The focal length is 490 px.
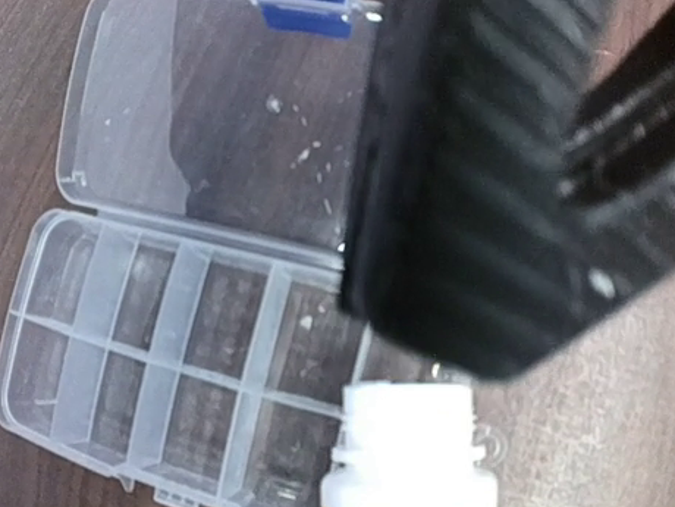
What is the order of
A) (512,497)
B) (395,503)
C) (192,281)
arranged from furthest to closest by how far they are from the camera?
(192,281) → (512,497) → (395,503)

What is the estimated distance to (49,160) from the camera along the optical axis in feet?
0.512

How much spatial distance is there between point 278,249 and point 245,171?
27mm

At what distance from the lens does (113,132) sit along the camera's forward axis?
0.509 ft

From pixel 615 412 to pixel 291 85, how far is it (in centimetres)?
13.8

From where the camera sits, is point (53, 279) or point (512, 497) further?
point (53, 279)

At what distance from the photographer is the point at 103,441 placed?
129 mm

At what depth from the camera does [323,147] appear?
145mm

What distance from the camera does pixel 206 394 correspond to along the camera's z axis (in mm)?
130

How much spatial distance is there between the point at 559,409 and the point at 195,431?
101mm

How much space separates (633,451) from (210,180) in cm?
14.7

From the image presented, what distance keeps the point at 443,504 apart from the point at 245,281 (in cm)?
8.6

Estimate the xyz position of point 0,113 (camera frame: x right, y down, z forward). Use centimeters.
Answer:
(-13.7, -5.9, 16.6)

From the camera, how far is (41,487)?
12.7cm

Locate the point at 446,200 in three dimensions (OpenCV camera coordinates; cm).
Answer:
(0.7, -0.3, 2.9)

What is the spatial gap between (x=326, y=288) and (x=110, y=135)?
0.304 ft

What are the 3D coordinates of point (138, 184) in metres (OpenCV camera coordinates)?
(-0.063, -0.023, 0.149)

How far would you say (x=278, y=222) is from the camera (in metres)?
0.140

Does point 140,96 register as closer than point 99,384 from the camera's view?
No

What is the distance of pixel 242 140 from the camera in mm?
148

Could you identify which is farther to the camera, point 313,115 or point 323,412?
point 313,115

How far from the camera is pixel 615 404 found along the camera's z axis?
11.7cm

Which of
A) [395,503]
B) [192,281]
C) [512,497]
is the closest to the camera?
[395,503]
